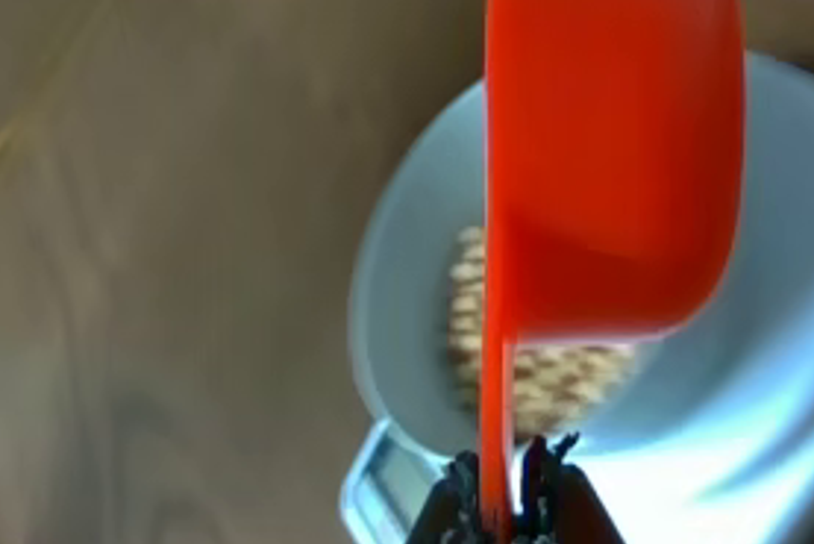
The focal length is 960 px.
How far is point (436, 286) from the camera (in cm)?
30.8
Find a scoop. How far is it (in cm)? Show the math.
Position in the image: (615, 19)
Endpoints: (489, 210), (736, 214)
Size in the image = sqrt((736 - 489)**2 + (214 - 210)**2) = 247 px
Real size ~ 2.9 cm
Distance = focal length * real size / size in the image = 960 * 2.9 / 247 = 11.3 cm
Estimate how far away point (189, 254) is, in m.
0.580
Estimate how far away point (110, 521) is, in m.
0.523
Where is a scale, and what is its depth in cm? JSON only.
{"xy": [739, 433], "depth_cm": 24.3}
